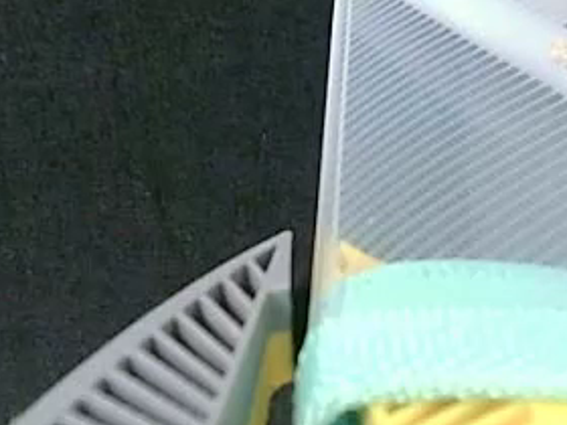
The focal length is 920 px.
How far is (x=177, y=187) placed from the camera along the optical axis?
27.0 centimetres

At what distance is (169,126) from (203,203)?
0.080 ft

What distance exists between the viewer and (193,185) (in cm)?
26.9

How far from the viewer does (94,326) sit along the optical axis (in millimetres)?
276

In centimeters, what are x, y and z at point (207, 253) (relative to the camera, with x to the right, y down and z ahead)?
(-2.2, 1.2, 27.1)

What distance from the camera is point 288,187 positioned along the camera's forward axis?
0.875 ft

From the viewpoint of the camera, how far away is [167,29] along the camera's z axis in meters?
0.267

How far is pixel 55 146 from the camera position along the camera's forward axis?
273 millimetres

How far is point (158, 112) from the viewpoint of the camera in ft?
0.882

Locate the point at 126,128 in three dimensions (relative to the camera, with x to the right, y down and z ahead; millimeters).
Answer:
(-45, -25, 270)

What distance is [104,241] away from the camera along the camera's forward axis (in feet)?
0.898

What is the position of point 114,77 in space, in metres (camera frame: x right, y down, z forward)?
(-0.049, -0.039, 0.270)

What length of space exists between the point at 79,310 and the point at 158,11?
9.0 centimetres

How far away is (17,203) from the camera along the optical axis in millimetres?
276
